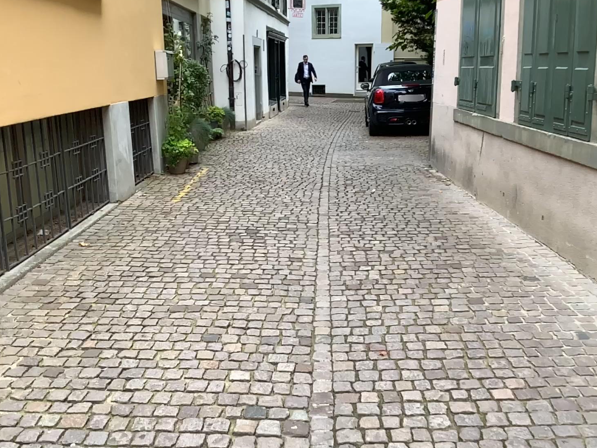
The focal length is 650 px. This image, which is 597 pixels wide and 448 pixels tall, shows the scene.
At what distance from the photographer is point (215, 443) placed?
2.53 metres

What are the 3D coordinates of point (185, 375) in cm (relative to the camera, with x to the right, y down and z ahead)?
(-53, 71, 306)

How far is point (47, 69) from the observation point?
5.00m

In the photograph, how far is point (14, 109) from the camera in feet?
14.4

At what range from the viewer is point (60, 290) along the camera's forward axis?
416 cm

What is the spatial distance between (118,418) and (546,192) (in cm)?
363

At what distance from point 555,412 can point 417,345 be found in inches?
32.6

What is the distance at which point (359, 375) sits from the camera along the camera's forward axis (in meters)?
3.06

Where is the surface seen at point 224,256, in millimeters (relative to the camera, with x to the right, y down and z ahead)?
(-552, 246, 4917)

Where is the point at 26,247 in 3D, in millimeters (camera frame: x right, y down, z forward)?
(-1974, 170, 4756)

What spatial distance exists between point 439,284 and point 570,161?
51.1 inches

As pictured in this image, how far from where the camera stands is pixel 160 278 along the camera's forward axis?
4.41 metres

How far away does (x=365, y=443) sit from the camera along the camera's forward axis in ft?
8.31

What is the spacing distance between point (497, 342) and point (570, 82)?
2126 millimetres

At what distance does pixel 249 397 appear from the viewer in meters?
2.88

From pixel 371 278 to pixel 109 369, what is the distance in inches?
76.2

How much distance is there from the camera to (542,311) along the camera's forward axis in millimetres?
3680
